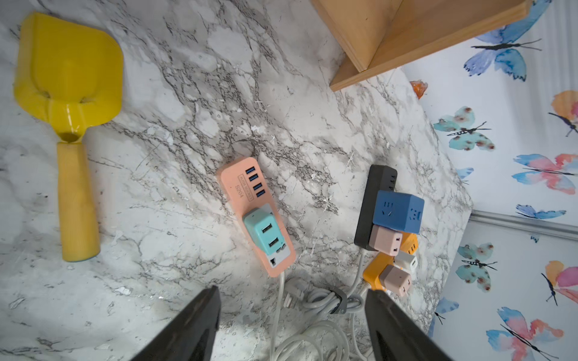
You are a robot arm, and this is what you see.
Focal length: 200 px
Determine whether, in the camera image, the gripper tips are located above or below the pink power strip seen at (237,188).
Below.

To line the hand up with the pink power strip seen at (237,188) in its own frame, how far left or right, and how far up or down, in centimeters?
6.6 cm left and 2.8 cm down.

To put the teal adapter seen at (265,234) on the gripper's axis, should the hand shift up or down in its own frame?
Down.

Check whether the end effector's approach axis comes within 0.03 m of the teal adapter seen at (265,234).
No.

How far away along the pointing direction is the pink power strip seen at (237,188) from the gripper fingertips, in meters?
0.157 m.

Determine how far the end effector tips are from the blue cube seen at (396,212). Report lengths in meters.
0.304 m.

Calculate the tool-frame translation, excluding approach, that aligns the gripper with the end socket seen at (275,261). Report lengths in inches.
0.9 in left and 5.2 in down.

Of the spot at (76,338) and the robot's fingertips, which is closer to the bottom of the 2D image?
The spot at (76,338).

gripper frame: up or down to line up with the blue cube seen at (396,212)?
Down.

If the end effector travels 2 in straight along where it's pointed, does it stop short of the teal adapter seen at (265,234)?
Yes.

